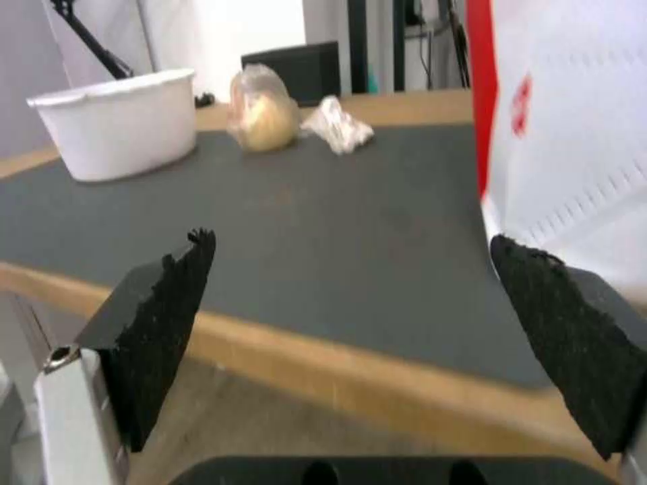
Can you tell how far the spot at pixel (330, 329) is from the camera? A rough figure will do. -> around 0.20 m
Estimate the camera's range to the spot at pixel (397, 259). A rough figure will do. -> around 0.25 m
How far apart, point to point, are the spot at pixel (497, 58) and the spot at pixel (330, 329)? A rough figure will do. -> around 0.16 m
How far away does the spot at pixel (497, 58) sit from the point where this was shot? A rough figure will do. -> around 0.20 m
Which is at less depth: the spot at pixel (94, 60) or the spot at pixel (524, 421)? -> the spot at pixel (524, 421)
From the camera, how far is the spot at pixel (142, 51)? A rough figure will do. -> around 1.03 m
